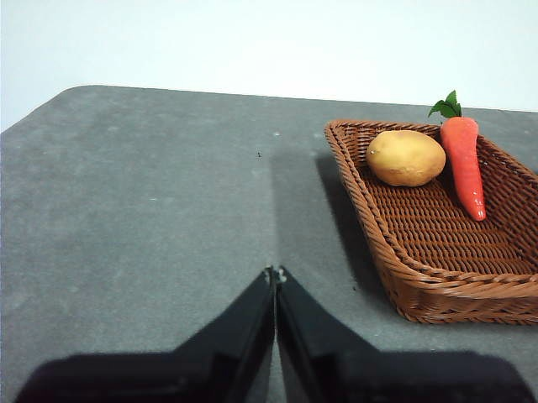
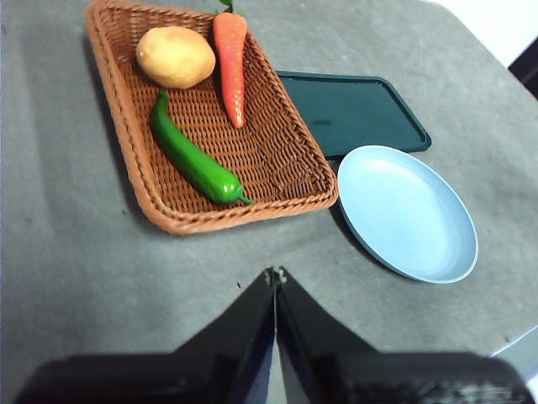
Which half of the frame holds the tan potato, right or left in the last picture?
Left.
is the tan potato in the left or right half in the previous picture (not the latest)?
Right.
